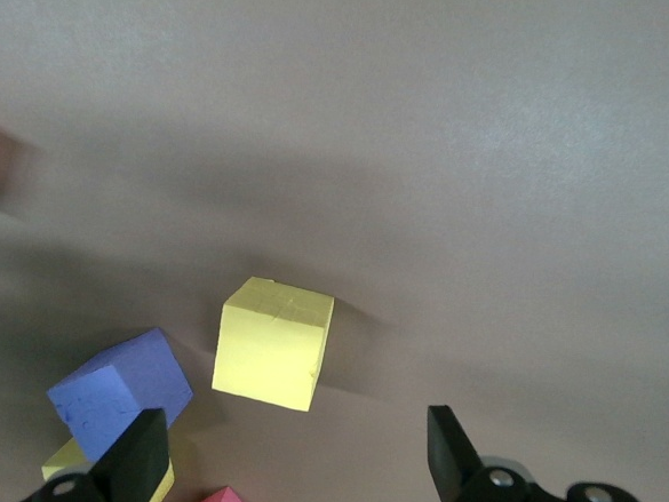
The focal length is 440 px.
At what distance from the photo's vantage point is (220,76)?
293 millimetres

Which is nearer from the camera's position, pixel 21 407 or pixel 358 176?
pixel 358 176

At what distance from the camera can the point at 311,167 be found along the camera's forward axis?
29.9 centimetres

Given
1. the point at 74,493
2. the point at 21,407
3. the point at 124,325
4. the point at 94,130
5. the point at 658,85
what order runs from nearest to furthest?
the point at 74,493
the point at 658,85
the point at 94,130
the point at 124,325
the point at 21,407

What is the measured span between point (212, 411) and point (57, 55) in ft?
0.935

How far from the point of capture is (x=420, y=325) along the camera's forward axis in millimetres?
313

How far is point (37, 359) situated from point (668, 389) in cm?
47.7

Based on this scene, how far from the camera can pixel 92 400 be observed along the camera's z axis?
0.291 meters

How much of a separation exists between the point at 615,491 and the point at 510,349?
22.3 centimetres

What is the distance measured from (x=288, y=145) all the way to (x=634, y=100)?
0.214 metres

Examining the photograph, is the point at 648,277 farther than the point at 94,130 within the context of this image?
No

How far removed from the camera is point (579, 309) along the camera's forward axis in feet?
0.977

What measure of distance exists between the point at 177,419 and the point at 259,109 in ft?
0.826

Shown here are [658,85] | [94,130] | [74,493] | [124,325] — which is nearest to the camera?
[74,493]

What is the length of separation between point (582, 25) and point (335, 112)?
0.155 metres

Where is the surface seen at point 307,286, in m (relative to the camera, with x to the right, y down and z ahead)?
(-0.020, 0.025, 0.318)

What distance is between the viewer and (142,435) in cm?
12.8

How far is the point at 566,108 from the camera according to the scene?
0.894 ft

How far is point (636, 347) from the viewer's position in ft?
0.980

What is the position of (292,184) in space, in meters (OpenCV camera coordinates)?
(-0.029, -0.045, 0.303)

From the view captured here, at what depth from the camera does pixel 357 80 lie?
28.3 cm

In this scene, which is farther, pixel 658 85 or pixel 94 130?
pixel 94 130

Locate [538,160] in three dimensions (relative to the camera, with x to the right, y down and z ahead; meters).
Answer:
(0.129, -0.057, 0.281)
